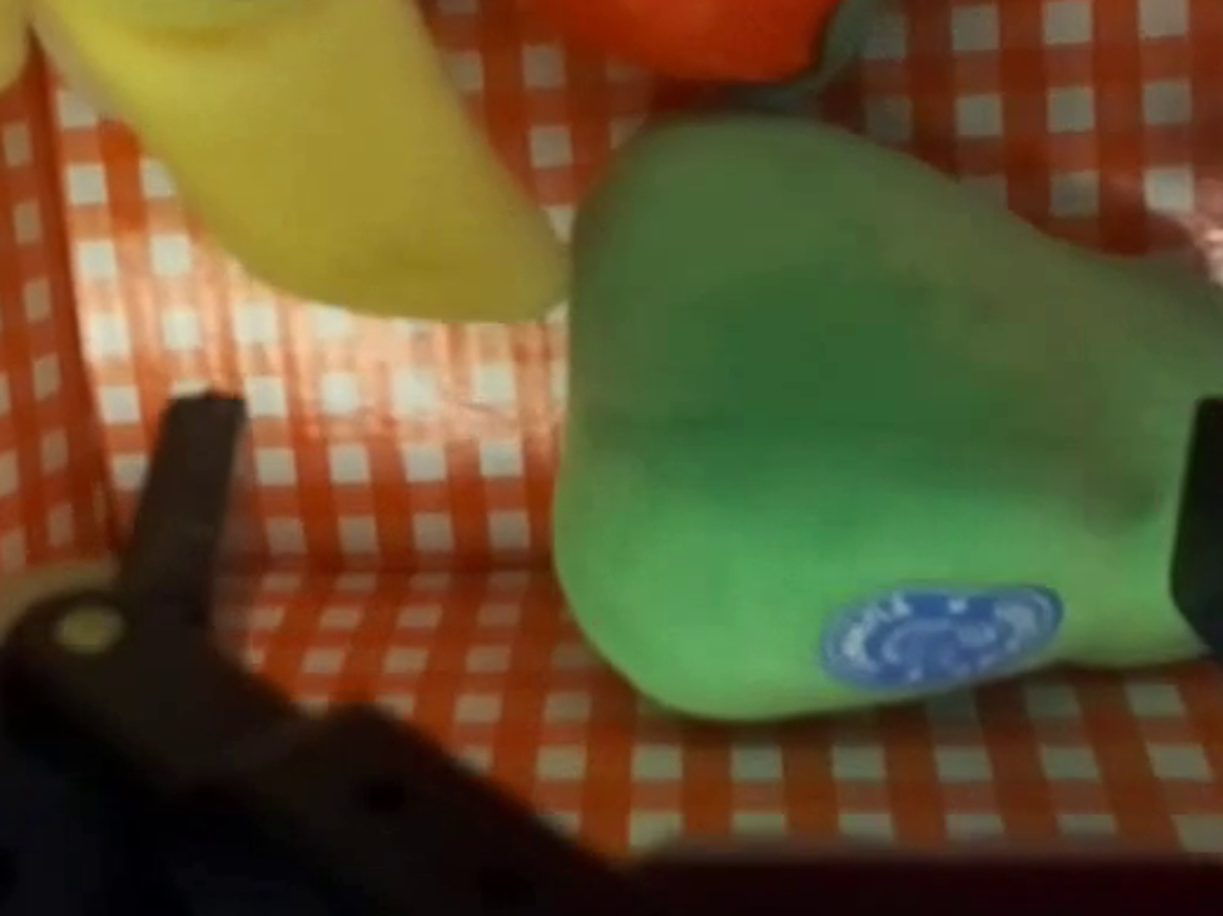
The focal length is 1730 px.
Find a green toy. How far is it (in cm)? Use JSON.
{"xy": [896, 385], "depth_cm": 17.1}
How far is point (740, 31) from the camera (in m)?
0.182
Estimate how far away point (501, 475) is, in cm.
23.7
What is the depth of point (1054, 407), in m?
0.172
